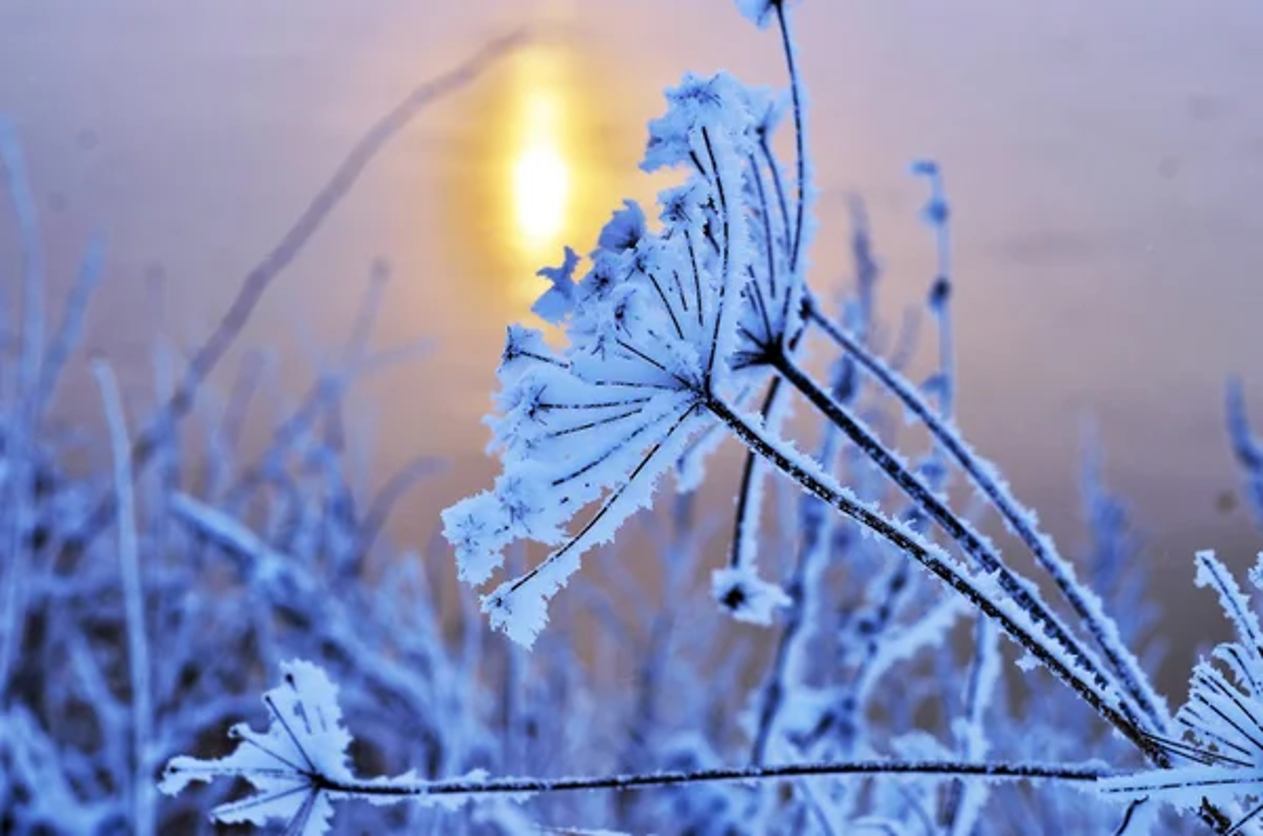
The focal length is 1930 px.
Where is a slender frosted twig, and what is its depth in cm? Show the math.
Position in the image: (723, 773)
Opposite edges: (318, 786), (1108, 773)
Apparent size = √((1108 − 318)² + (786 − 773)²) = 790 px
True size ≈ 11.0 cm
Distance from the camera = focal length × true size / apparent size = 1930 × 11.0 / 790 = 26.9 cm
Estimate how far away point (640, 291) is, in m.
0.24
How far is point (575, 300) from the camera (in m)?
0.26
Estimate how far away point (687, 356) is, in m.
0.24
